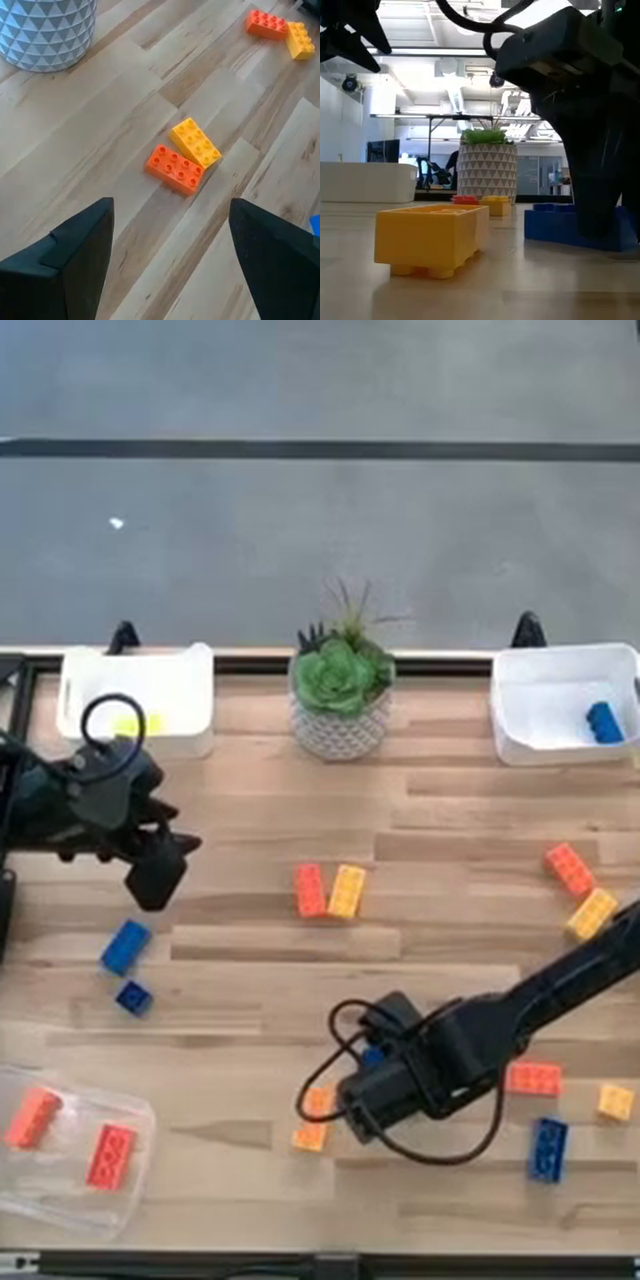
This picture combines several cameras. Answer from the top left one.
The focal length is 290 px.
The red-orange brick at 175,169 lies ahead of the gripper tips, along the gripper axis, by 0.213 metres.
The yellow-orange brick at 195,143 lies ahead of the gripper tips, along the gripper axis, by 0.241 metres.
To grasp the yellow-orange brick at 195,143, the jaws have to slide right.
